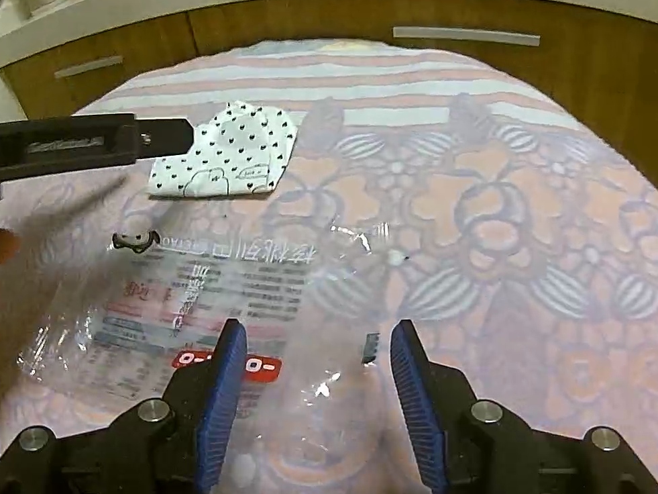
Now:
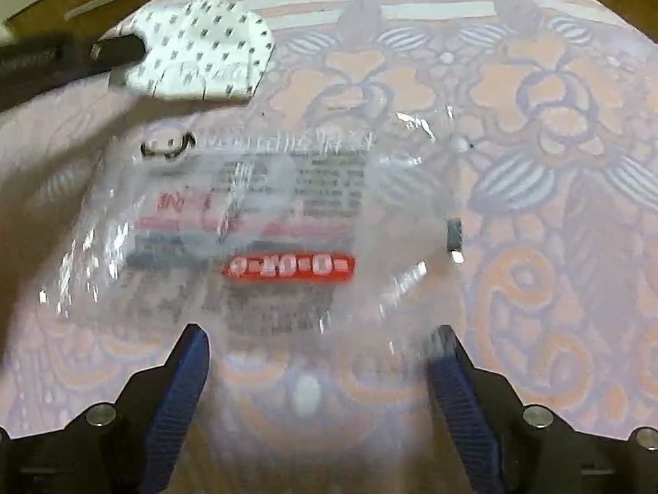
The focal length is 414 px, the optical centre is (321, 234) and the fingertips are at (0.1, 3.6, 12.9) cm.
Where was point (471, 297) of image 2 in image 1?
[387, 397]
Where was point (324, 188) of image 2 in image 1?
[267, 292]
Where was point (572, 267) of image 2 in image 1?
[485, 373]
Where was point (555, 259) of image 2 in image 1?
[470, 366]
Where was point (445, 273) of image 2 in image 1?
[363, 378]
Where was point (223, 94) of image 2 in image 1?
[190, 195]
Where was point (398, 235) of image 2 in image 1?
[329, 339]
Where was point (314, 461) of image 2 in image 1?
out of view
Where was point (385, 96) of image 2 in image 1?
[334, 205]
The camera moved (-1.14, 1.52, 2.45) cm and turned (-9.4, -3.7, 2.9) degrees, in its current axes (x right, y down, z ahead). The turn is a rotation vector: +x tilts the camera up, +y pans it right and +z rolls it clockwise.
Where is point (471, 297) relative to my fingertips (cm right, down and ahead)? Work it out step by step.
In image 1: (387, 397)
Lens distortion: small
With the camera's turn undone = (387, 397) rotated by (9.4, 3.7, -2.9) degrees = (417, 320)
Parallax in x = 417 − 471 = -54 px
Pixels from centre = 417 − 321 = 96 px
Depth = (focal length × move right − pixels from centre × move ahead) ÷ parallax = (414 × (-1.14) − 96 × 2.45) ÷ (-54) = (-471.96 − 235.2) ÷ (-54) = -707.16 ÷ (-54) = 13.1 cm
Right of the camera ≈ 5.0 cm
Down from the camera ≈ 2.1 cm
From the fingertips = (right, down, depth) − fingertips = (5.0, 2.1, 13.1) − (0.1, 3.6, 12.9) = (4.9, -1.5, 0.2) cm
Between the fingers? maybe
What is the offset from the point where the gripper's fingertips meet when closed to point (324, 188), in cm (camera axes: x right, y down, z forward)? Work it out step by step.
In image 1: (267, 292)
Lens distortion: small
With the camera's turn undone = (267, 292) rotated by (9.4, 3.7, -2.9) degrees = (296, 226)
Parallax in y = 226 − 188 = 38 px
Pixels from centre = 226 − 234 = -8 px
Depth = (focal length × move down − pixels from centre × move ahead) ÷ parallax = (414 × 1.52 − (-8) × 2.45) ÷ 38 = (629.28 − (-19.6)) ÷ 38 = 648.88 ÷ 38 = 17.1 cm
Right of the camera = (x − centre x) × depth ÷ focal length = (324 − 321) × 17.1 ÷ 414 = 0.1 cm
Down from the camera = (y − centre y) × depth ÷ focal length = (188 − 234) × 17.1 ÷ 414 = -1.9 cm
From the fingertips = (right, down, depth) − fingertips = (0.1, -1.9, 17.1) − (0.1, 3.6, 12.9) = (0.0, -5.5, 4.2) cm
Between the fingers? no
